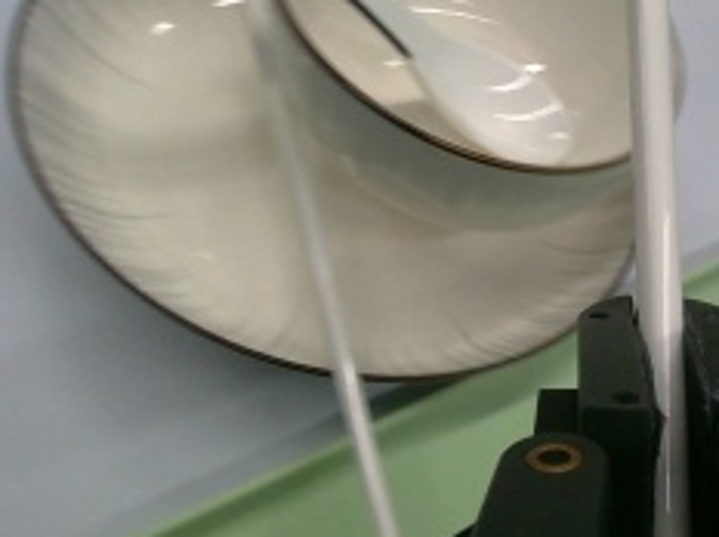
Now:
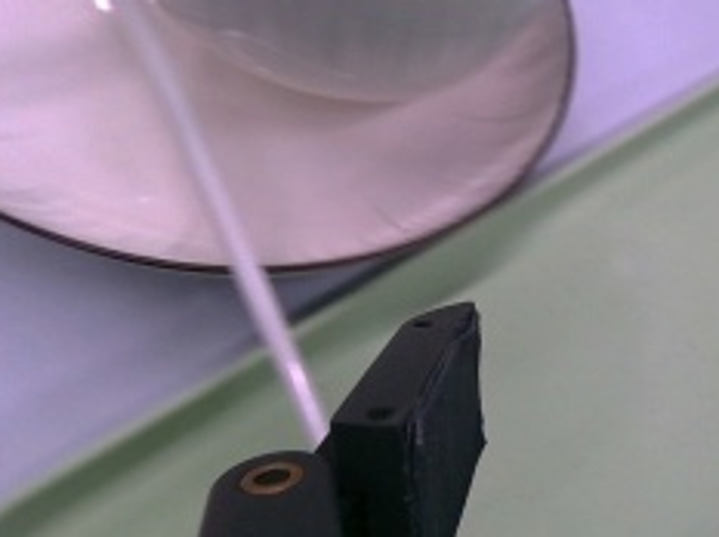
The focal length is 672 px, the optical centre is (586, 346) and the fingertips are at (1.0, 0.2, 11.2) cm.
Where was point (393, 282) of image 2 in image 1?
[457, 394]
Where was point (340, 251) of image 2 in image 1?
[419, 359]
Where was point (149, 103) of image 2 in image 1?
[280, 198]
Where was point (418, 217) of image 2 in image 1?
[489, 334]
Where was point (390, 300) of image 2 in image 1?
[451, 409]
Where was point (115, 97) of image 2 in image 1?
[249, 189]
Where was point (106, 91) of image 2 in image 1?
[242, 183]
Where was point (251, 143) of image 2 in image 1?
[355, 243]
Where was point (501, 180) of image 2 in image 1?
[567, 313]
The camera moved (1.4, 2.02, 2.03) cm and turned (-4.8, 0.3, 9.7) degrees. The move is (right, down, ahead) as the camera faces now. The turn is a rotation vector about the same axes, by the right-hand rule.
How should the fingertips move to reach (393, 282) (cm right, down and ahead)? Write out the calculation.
Match in image 1: (457, 394)
Lens distortion: small
Corrected for the turn = (457, 394) rotated by (4.8, -0.3, -9.7) degrees = (459, 359)
Disparity in y = 359 - 282 = 77 px
Pixels from centre = 359 - 346 = 13 px
Depth = (focal length × move down - pixels from centre × move ahead) / disparity = (672 × 2.02 - 13 × 2.03) / 77 = (1357.44 - 26.39) / 77 = 1331.05 / 77 = 17.3 cm
Right of the camera = (x - centre x) × depth / focal length = (393 - 586) × 17.3 / 672 = -5.0 cm
Down from the camera = (y - centre y) × depth / focal length = (282 - 346) × 17.3 / 672 = -1.6 cm
From the fingertips = (right, down, depth) - fingertips = (-5.0, -1.6, 17.3) - (1.0, 0.2, 11.2) = (-6.0, -1.8, 6.1) cm
Between the fingers? no
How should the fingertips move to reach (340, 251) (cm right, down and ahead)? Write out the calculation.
Match in image 1: (419, 359)
Lens distortion: small
Corrected for the turn = (419, 359) rotated by (4.8, -0.3, -9.7) degrees = (415, 331)
Disparity in y = 331 - 251 = 80 px
Pixels from centre = 331 - 346 = -15 px
Depth = (focal length × move down - pixels from centre × move ahead) / disparity = (672 × 2.02 - (-15) × 2.03) / 80 = (1357.44 - (-30.45)) / 80 = 1387.89 / 80 = 17.3 cm
Right of the camera = (x - centre x) × depth / focal length = (340 - 586) × 17.3 / 672 = -6.3 cm
Down from the camera = (y - centre y) × depth / focal length = (251 - 346) × 17.3 / 672 = -2.4 cm
From the fingertips = (right, down, depth) - fingertips = (-6.3, -2.4, 17.3) - (1.0, 0.2, 11.2) = (-7.3, -2.6, 6.1) cm
Between the fingers? no
